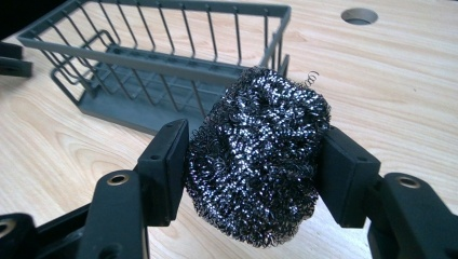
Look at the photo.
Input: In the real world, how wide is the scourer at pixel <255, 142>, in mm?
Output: 48 mm
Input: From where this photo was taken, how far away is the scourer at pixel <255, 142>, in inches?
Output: 3.1 in
